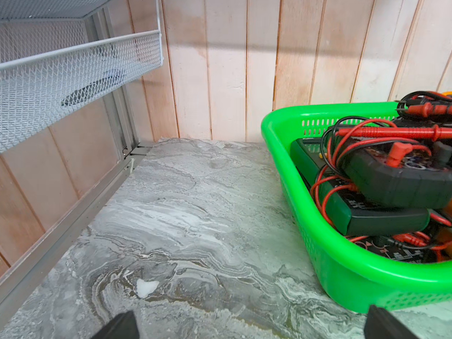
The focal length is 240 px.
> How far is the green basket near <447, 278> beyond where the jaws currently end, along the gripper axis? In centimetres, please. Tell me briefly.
Approx. 3.3 cm.
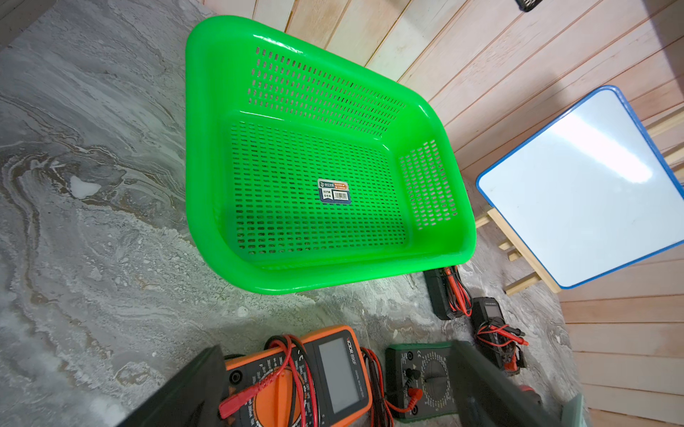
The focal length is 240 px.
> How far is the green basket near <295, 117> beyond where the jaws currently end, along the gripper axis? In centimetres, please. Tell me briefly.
Approx. 31.3 cm.
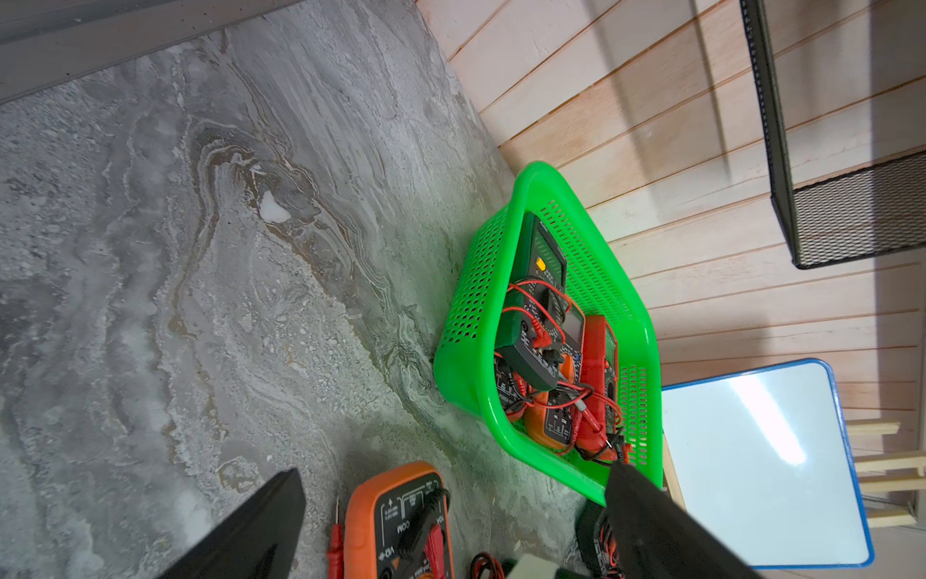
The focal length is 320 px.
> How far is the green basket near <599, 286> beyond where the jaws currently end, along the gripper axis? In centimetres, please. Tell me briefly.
Approx. 33.4 cm.
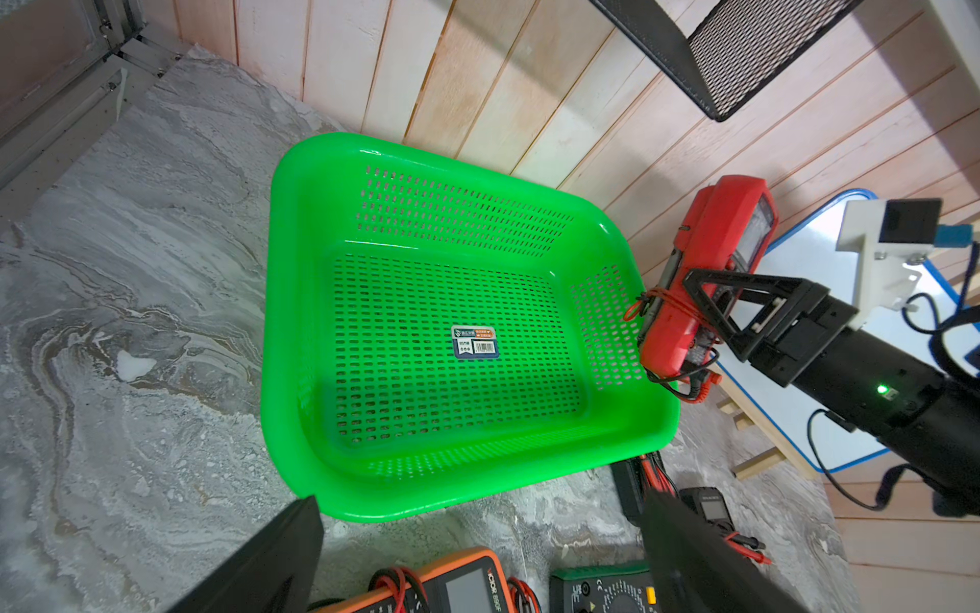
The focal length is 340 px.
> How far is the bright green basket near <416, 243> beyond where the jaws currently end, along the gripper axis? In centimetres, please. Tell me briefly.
Approx. 30.0 cm.
